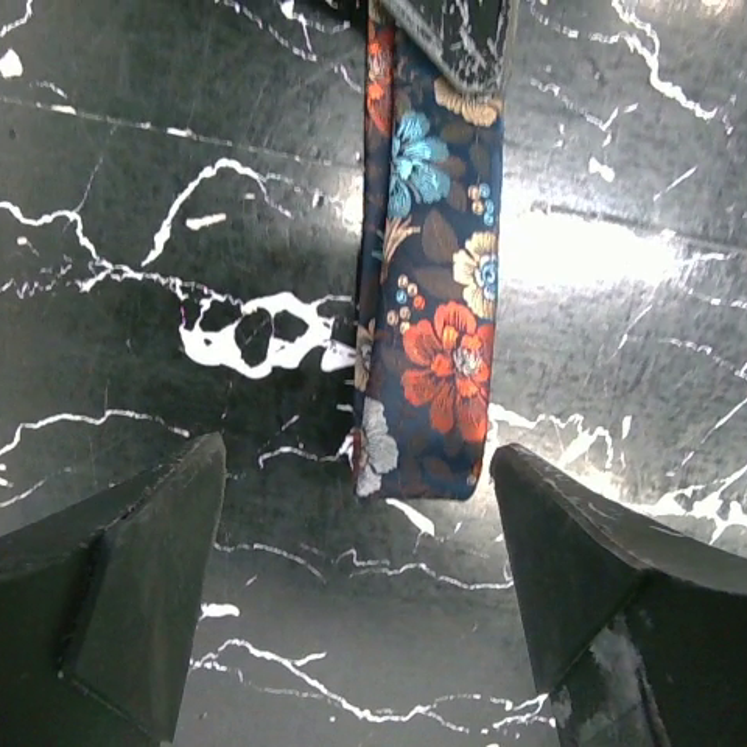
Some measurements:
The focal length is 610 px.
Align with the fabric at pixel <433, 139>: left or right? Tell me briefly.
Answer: Going by the photo, right.
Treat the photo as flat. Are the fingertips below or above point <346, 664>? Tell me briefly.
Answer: In the photo, the fingertips are above point <346, 664>.
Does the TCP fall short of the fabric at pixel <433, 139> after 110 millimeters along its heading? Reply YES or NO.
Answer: NO.
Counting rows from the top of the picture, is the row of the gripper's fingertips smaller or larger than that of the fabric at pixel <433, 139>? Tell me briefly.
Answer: The row number is larger for the gripper's fingertips.
